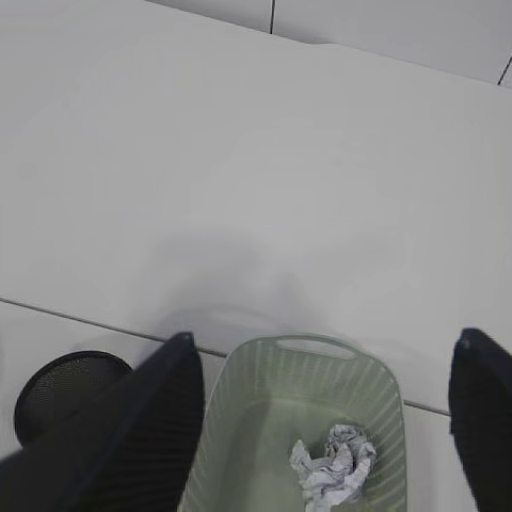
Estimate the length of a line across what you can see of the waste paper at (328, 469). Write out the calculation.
Physical span ≈ 6.8 cm
Edges: (299, 482), (375, 450)
Apparent span = √((375 - 299)² + (482 - 450)²) = 82 px
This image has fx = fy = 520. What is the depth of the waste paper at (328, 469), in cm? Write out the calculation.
Depth = focal length × physical span / apparent span = 520 × 6.8 / 82 = 43.1 cm
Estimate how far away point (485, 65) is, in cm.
86.6
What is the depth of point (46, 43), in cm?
76.7
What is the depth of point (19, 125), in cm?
66.1
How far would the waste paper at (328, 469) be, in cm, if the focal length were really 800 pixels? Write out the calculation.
Depth = focal length × physical span / apparent span = 800 × 6.8 / 82 = 66.3 cm
